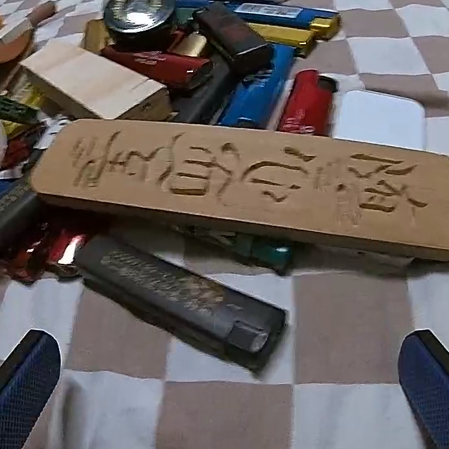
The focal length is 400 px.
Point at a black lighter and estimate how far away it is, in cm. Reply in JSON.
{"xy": [177, 291], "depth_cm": 12.3}
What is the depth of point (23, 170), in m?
0.183
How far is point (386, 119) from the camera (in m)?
0.158
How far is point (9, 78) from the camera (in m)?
0.248
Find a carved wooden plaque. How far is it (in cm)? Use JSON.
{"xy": [254, 187], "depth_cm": 13.4}
